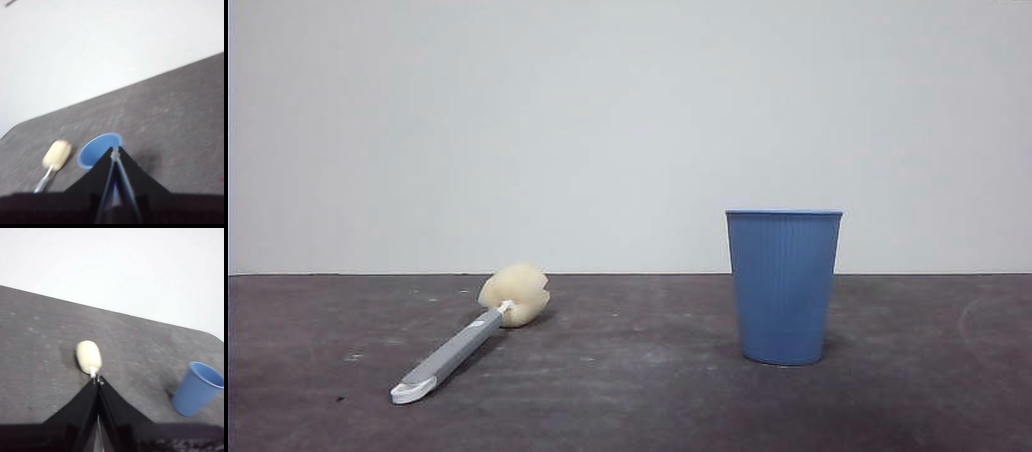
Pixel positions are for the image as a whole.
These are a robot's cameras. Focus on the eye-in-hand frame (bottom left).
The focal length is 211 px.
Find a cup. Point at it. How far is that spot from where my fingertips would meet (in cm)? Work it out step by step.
Where the fingertips would meet: at (99, 391), depth ≈ 12.3 cm
Cup: at (199, 388), depth ≈ 44.5 cm
Ahead = object depth - fingertip depth = 44.5 - 12.3 = 32.2 cm
Right of the fingertips ≈ 21.2 cm
Down from the fingertips ≈ 7.1 cm
Total distance = √(ahead² + right² + down²) = √(32.2² + 21.2² + 7.1²) = 39.2 cm
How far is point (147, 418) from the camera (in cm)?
8.2
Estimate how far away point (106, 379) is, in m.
0.497
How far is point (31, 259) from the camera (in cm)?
68.9
